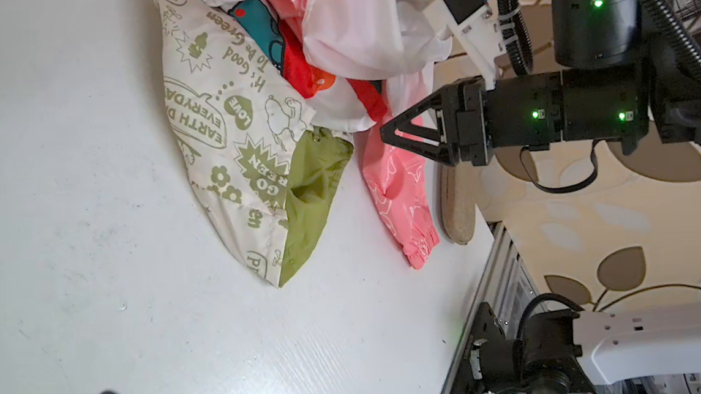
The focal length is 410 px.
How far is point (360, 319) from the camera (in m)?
0.458
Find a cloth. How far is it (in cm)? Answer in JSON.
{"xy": [267, 164], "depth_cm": 38.5}
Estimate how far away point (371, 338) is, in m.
0.460
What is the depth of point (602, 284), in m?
0.771
